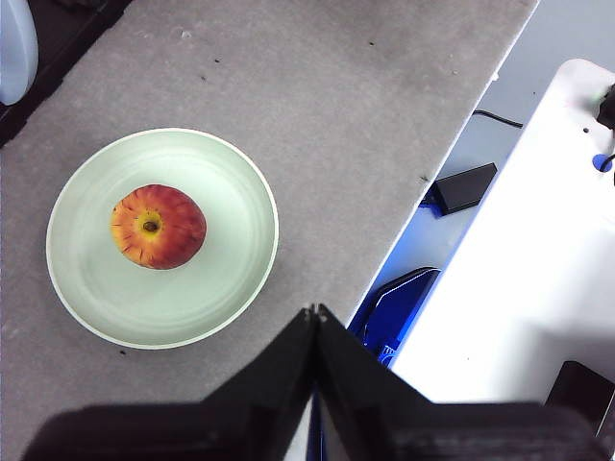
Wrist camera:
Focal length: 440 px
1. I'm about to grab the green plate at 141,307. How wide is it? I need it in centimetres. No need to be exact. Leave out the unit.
20
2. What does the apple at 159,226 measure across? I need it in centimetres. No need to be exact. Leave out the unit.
7
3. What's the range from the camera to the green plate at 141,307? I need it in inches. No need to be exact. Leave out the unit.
15
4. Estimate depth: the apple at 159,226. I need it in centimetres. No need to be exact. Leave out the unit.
35
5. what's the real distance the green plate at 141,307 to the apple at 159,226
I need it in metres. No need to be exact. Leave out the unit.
0.09
